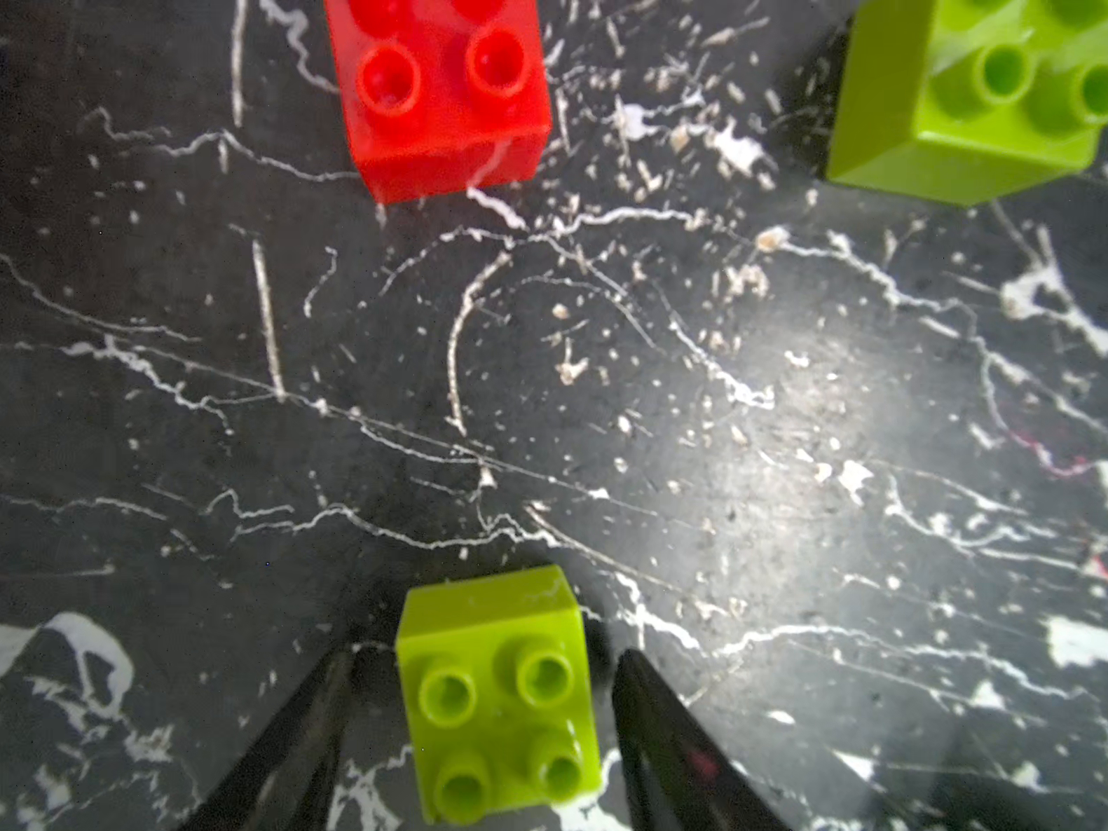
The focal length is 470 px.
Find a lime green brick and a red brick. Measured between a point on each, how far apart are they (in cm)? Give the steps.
Lime green brick: at (496, 699), depth ≈ 7.9 cm
Red brick: at (441, 95), depth ≈ 7.1 cm
Difference in the image plane ≈ 9.1 cm
Depth difference = 7.9 - 7.1 = 0.8 cm
Total distance = √(difference in the image plane² + depth difference²) = √(9.1² + 0.8²) = 9.1 cm
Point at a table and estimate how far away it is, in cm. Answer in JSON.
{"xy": [557, 365], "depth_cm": 9.4}
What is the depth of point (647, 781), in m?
0.081
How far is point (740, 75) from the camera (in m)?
0.092
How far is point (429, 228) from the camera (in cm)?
9.1
